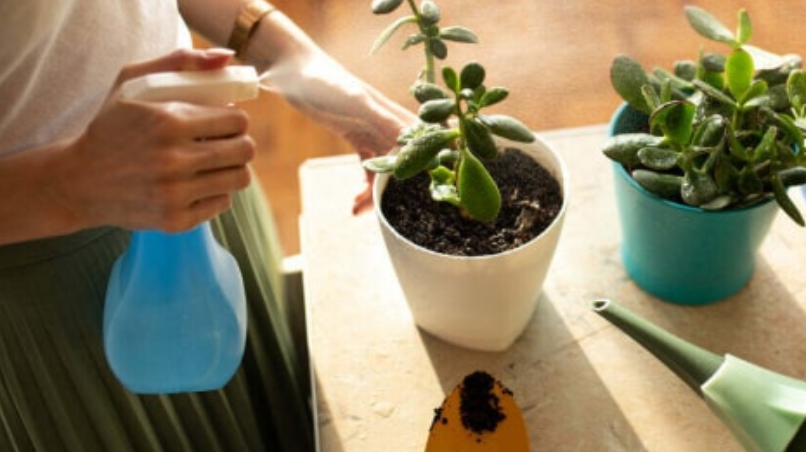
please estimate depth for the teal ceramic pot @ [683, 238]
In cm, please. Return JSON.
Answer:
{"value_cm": 121.4}
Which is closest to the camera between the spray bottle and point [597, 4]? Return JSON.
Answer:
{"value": "spray bottle"}
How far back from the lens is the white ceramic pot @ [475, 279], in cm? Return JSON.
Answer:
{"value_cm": 116.3}
